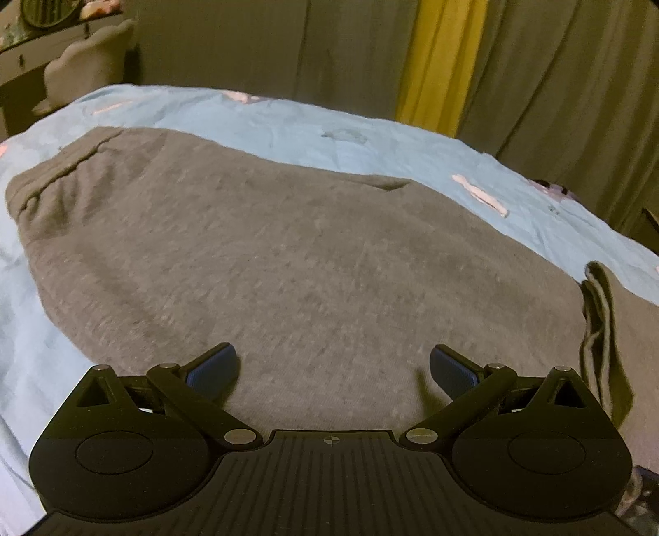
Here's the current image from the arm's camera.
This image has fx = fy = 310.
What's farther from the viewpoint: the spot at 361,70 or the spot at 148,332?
the spot at 361,70
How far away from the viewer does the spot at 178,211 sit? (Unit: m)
0.202 m
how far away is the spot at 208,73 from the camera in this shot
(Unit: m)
1.101 m
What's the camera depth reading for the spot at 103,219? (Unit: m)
0.182 m
